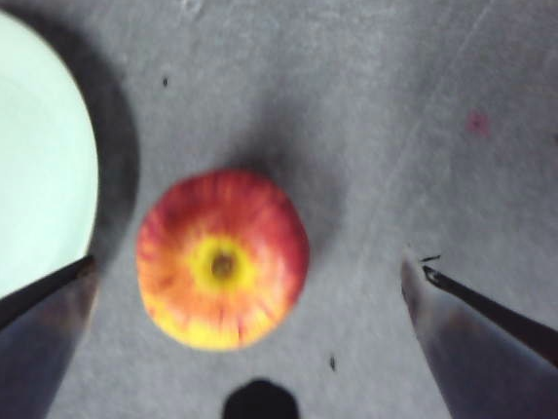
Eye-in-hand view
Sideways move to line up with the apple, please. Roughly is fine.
Left by 11mm.
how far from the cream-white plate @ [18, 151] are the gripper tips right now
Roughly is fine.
177mm.
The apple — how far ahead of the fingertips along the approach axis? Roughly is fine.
29mm.
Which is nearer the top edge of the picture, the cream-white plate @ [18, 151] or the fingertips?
The cream-white plate @ [18, 151].
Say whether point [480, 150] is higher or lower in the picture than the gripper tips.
Higher.
